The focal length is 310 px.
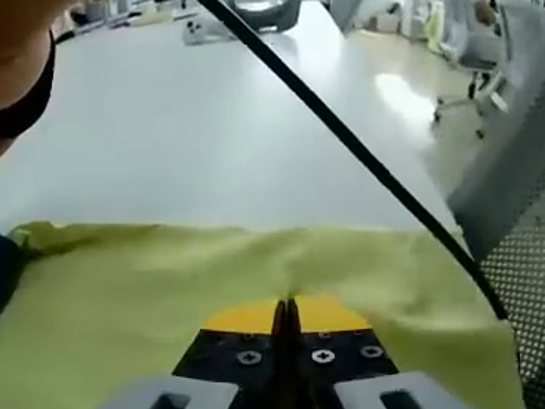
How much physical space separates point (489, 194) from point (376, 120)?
129mm

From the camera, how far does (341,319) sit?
9.5 cm

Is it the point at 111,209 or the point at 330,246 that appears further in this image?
the point at 111,209

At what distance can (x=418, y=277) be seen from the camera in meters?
0.132

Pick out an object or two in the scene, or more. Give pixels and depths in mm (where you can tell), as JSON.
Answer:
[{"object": "yellow hem", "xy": [242, 268], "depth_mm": 145}, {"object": "black cable", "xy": [338, 128]}]

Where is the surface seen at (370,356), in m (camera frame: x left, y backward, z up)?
(-0.025, -0.073, -0.040)

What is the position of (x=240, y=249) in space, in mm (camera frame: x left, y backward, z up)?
(15, -151, -22)

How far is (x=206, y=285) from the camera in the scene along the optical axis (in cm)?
14.1

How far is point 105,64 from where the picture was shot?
50.4 cm

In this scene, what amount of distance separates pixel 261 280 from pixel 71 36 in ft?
5.259

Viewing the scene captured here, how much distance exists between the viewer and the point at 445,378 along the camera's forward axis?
95 millimetres

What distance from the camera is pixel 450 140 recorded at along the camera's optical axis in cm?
188.8

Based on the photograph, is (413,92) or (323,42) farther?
(413,92)

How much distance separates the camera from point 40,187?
19.6 cm

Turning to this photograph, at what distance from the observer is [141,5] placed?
1.525 meters

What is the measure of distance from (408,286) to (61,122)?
366 millimetres

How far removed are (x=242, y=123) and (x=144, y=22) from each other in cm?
109.6

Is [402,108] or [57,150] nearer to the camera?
[57,150]
